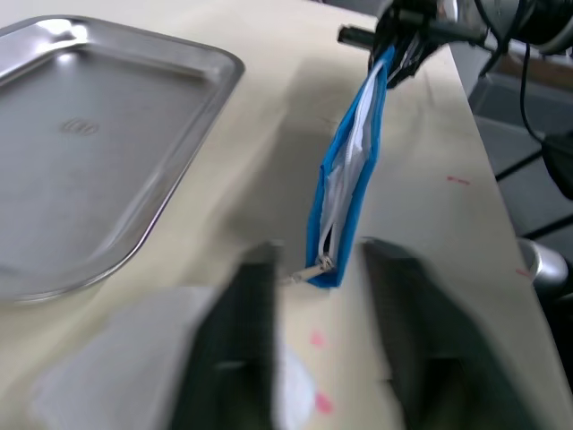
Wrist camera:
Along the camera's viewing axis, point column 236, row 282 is 74 millimetres out.
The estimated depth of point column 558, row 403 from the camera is 175 millimetres.
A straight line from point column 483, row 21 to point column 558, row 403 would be 280 millimetres long.
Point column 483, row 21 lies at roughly 288 millimetres from the camera.
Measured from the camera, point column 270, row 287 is 74 millimetres away.
